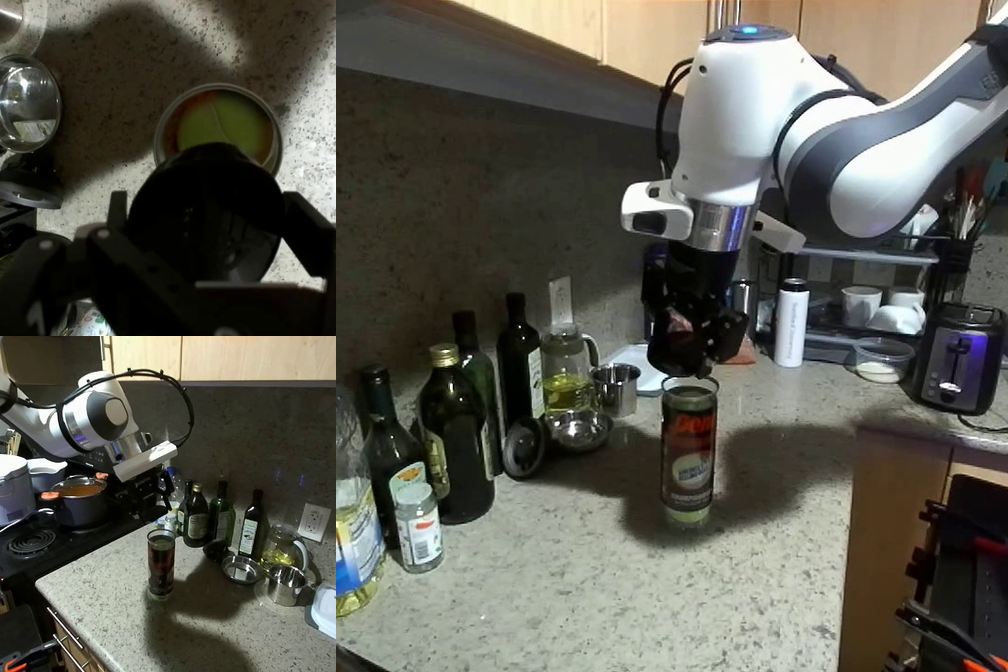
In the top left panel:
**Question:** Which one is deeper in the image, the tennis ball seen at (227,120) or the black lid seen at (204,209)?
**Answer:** The tennis ball is the more distant one.

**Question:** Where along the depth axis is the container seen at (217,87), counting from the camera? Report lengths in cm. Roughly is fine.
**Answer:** Depth: 20 cm.

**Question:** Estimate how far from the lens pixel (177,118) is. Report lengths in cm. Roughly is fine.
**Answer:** It's about 23 cm away.

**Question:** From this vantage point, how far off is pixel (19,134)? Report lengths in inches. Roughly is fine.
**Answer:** Somewhere near 19 in.

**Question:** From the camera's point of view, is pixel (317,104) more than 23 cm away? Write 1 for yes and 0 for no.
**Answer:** 1

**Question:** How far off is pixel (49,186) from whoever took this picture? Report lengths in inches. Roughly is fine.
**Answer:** It's roughly 17 in from the lens.

